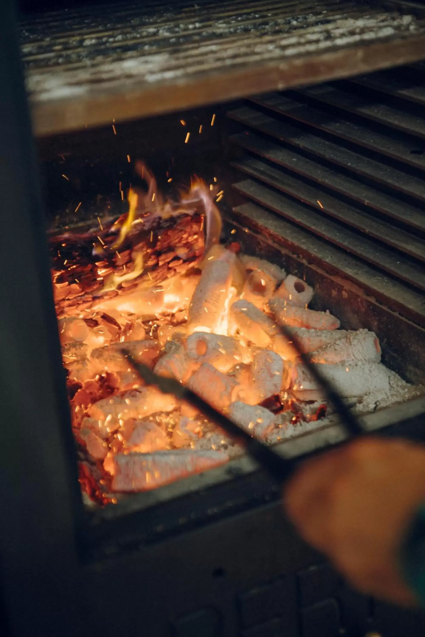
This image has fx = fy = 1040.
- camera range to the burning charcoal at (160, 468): 107.4 centimeters
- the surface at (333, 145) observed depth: 128.0 centimeters
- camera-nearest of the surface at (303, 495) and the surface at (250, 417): the surface at (303, 495)
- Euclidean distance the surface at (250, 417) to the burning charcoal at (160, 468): 13.8 centimeters
